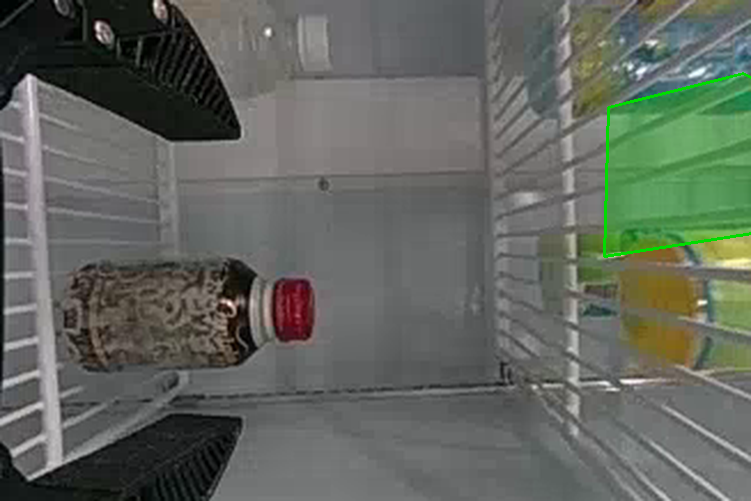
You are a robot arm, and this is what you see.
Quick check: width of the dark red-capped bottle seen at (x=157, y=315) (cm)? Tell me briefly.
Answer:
Somewhere near 6 cm.
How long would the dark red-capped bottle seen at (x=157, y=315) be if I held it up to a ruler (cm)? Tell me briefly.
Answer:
It's about 13 cm long.
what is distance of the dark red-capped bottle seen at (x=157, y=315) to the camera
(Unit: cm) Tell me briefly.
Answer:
Roughly 26 cm.
